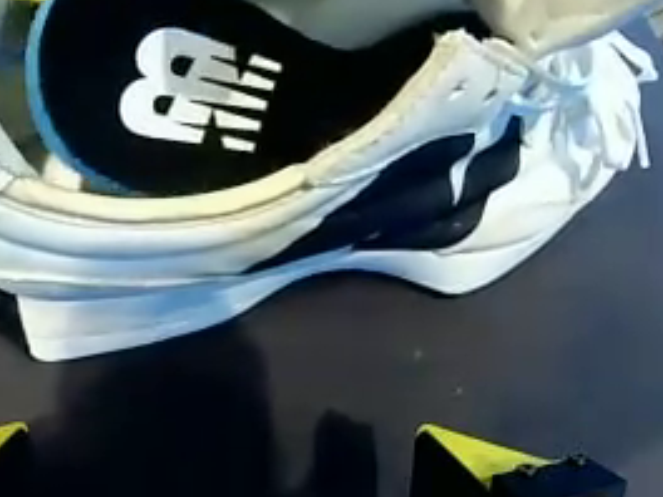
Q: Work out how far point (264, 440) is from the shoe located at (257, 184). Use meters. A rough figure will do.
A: 0.10 meters.
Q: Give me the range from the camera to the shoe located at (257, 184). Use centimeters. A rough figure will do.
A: 10 centimeters.
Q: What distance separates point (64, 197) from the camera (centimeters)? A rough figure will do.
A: 9 centimeters.
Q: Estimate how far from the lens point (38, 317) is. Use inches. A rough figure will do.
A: 6 inches.
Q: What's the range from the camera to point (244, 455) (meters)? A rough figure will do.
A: 0.17 meters.
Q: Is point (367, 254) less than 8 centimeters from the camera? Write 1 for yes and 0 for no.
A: 0
